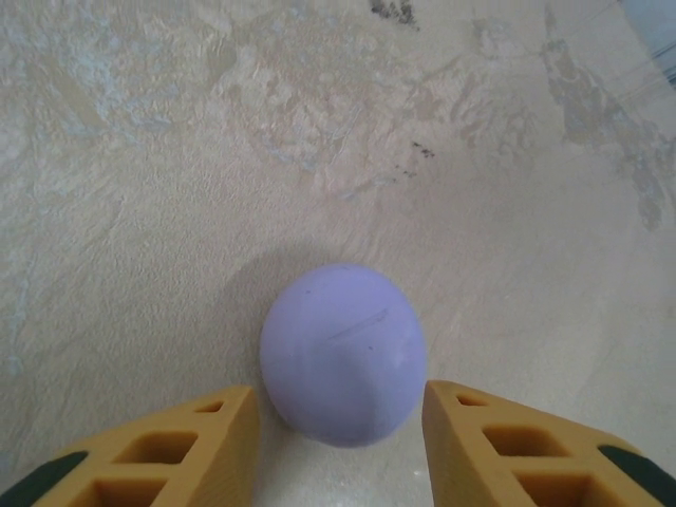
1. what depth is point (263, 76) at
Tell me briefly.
Somewhere near 14.2 cm.
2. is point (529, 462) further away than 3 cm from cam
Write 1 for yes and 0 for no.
1
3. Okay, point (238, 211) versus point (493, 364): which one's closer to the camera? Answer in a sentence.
Point (238, 211) is nearer the lens.
